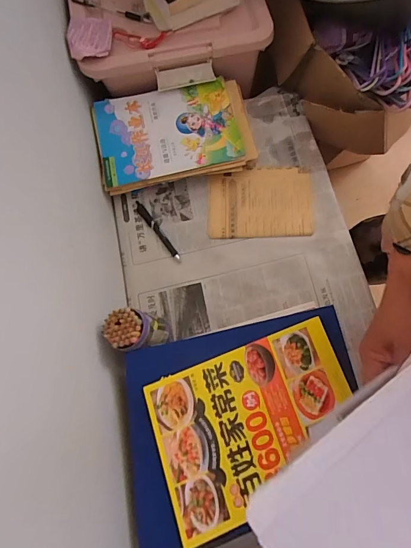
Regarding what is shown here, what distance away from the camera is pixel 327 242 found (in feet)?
2.228

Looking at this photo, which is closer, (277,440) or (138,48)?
(277,440)

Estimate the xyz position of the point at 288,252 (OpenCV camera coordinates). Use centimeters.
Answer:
(15.6, -4.5, 68.5)

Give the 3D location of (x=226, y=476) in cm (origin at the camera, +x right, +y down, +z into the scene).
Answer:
(2.9, 22.4, 48.6)

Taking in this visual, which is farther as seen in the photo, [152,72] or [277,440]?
[152,72]

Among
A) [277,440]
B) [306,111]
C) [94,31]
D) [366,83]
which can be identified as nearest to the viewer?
[277,440]

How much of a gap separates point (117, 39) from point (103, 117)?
0.470 feet

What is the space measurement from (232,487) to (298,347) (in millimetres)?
171

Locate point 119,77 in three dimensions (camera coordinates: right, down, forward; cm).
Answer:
(-16.1, -36.8, 65.2)

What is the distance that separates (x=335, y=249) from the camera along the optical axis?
0.676 metres

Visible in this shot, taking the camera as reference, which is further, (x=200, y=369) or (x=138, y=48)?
(x=138, y=48)

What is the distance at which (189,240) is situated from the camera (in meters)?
0.703

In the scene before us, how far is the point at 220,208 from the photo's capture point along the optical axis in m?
0.706

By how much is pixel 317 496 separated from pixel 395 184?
101.6 cm

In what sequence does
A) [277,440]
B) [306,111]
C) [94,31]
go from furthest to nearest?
[306,111], [94,31], [277,440]

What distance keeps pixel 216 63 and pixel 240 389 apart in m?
0.579

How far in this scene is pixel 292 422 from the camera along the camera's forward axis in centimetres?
49.2

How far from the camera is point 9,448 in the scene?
0.755 metres

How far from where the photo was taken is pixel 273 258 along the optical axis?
2.256 feet

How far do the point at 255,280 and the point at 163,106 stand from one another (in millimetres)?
379

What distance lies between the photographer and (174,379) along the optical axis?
50.8cm

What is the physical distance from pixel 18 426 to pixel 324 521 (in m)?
0.626

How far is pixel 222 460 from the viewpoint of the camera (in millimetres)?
491
